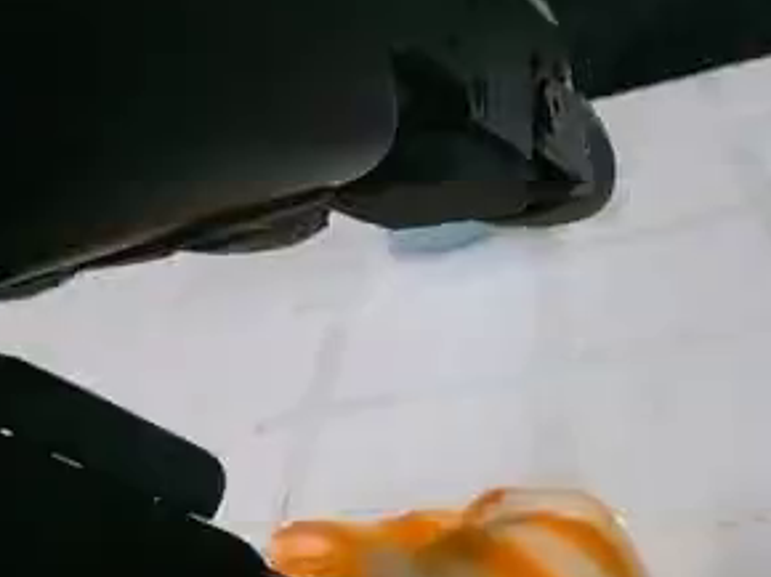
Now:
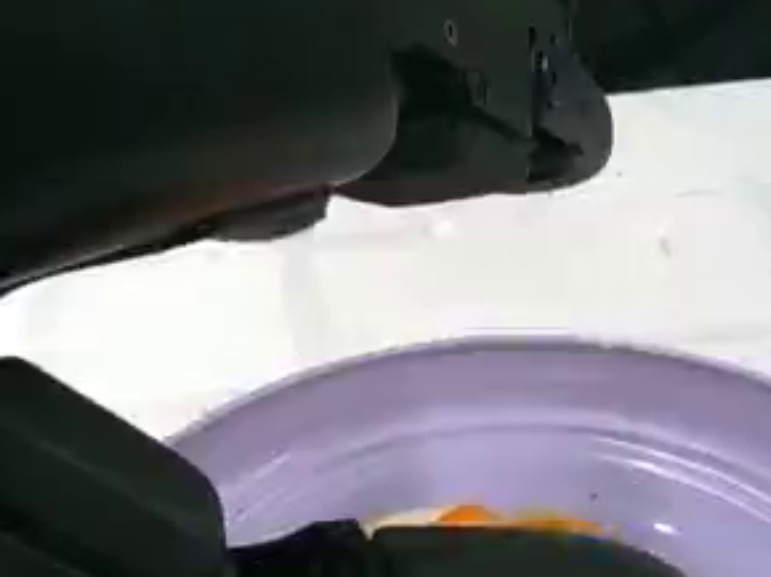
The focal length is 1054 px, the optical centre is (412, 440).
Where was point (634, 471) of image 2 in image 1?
out of view
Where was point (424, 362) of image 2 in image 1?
out of view
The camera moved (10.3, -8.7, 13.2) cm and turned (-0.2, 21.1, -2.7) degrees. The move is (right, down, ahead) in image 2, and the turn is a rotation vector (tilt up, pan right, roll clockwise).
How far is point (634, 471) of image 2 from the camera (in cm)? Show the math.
Match in image 1: out of view, so can't triangulate
Depth: about 26.3 cm
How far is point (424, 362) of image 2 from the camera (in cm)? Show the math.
Match in image 1: out of view, so can't triangulate
Depth: about 27.1 cm
